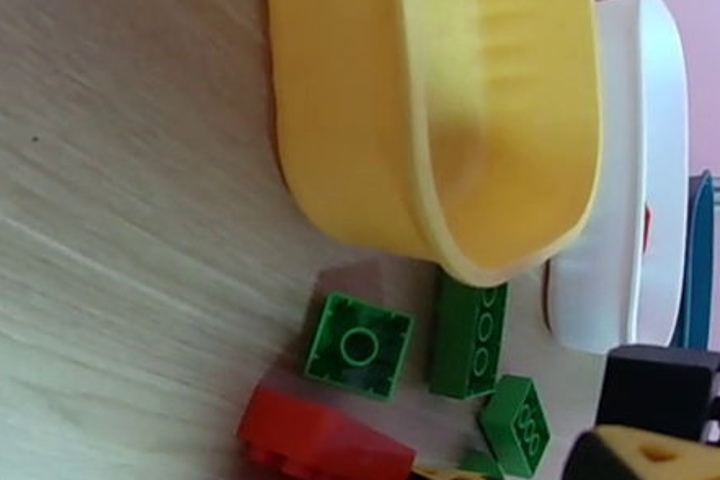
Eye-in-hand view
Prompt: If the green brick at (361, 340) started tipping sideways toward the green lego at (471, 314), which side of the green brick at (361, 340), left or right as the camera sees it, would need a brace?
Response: right

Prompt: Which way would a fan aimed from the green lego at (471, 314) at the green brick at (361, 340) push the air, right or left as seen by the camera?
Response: left

